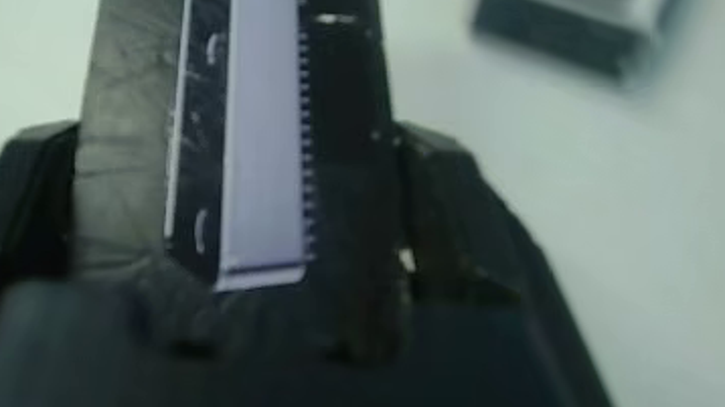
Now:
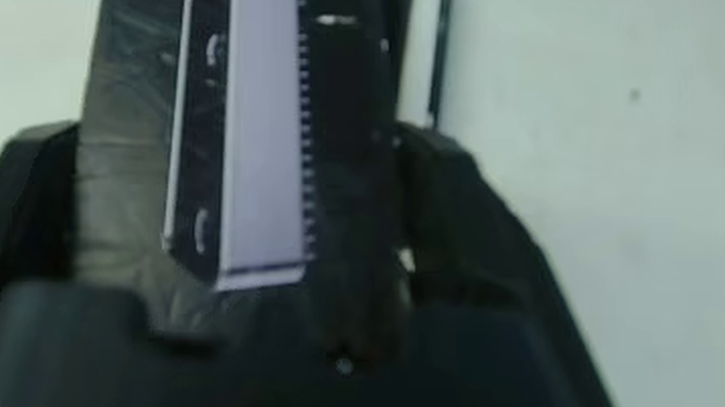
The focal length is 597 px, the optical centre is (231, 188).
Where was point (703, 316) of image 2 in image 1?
out of view
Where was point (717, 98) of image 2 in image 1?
out of view
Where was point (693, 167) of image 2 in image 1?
out of view
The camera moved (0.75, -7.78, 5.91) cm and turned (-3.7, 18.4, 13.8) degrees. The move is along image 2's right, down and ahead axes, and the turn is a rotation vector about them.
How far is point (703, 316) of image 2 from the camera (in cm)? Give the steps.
Match in image 1: out of view, so can't triangulate
Depth ≈ 14.9 cm
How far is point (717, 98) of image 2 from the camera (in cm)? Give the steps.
Match in image 1: out of view, so can't triangulate
Depth ≈ 18.2 cm
